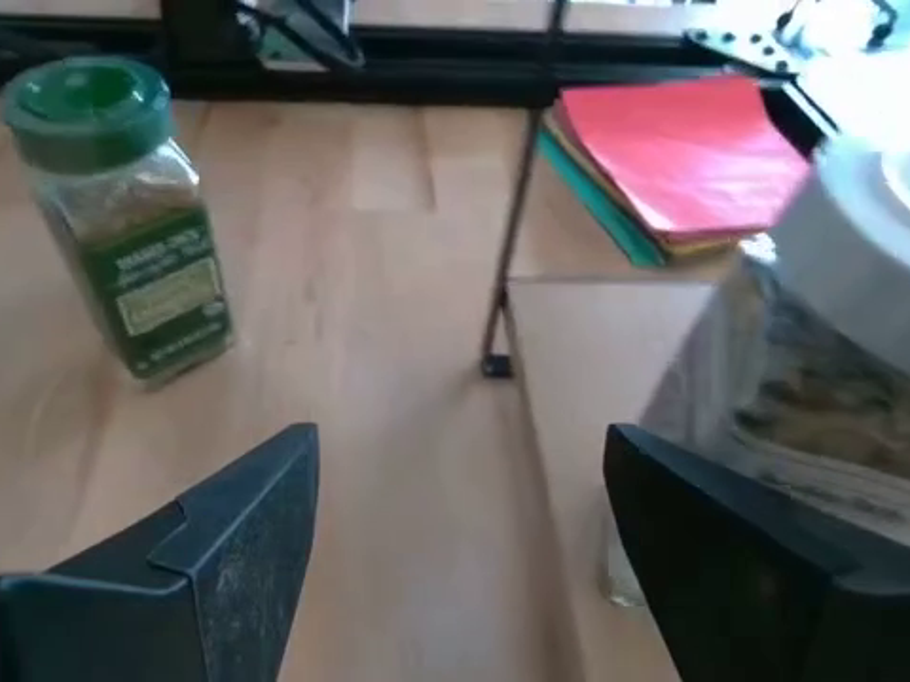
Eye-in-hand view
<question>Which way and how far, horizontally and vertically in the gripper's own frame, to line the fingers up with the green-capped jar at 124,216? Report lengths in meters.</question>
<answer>0.094 meters to the left, 0.028 meters up</answer>
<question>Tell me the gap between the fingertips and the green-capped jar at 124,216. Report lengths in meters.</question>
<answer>0.131 meters</answer>
